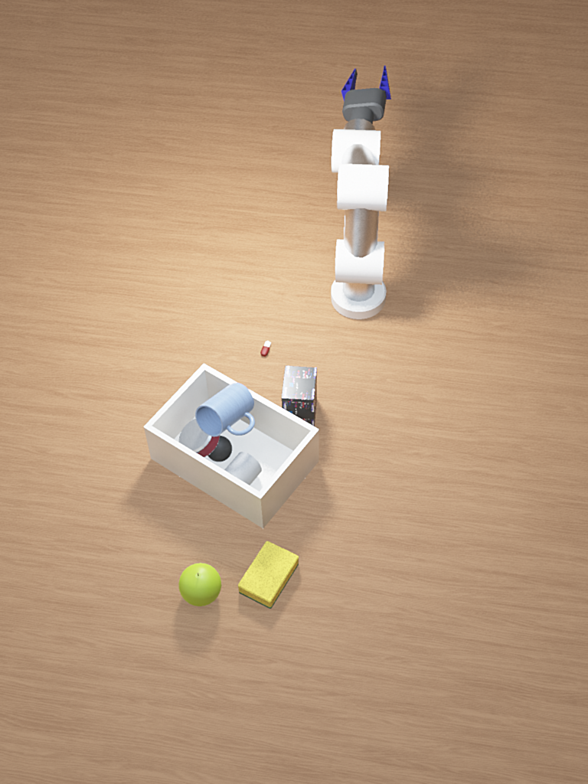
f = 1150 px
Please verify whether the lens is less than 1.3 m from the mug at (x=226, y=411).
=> no
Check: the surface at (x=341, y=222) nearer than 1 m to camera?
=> no
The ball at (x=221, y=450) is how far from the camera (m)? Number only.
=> 2.41
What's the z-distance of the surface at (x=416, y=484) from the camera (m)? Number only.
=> 2.41
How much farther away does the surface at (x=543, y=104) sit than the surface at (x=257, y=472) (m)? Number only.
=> 0.73
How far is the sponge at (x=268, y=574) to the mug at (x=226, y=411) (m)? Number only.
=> 0.34
